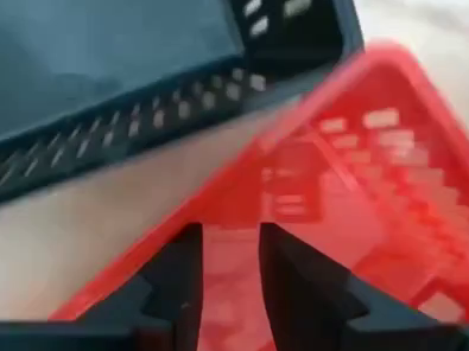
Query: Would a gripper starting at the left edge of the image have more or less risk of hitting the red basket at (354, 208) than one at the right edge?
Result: less
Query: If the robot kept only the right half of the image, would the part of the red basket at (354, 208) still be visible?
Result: yes
